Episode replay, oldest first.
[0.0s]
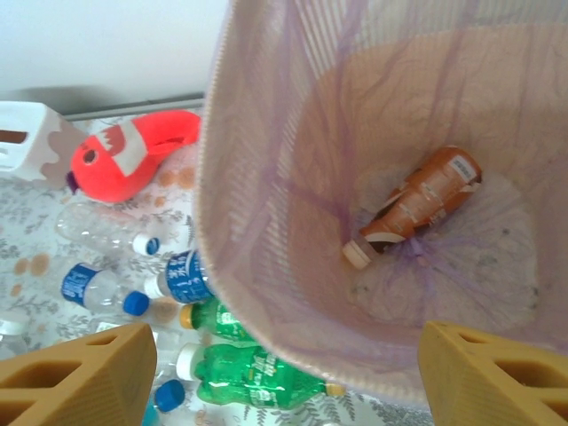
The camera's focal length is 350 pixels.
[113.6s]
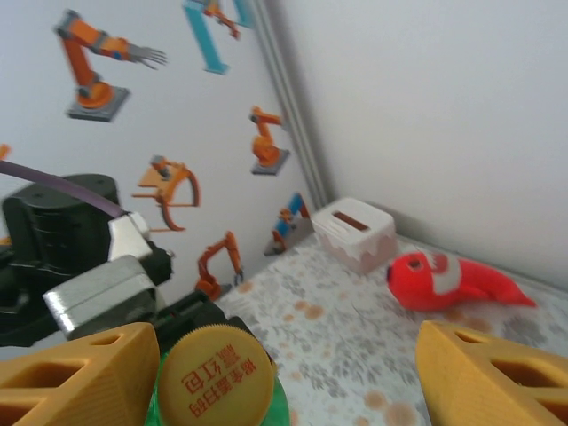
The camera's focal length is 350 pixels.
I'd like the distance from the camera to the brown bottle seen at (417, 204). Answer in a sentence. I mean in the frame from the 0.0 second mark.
From the look of it, the brown bottle seen at (417, 204) is 36.5 centimetres from the camera.

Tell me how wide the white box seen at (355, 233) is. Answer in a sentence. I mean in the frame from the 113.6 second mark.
The width across the white box seen at (355, 233) works out to 16.9 centimetres.

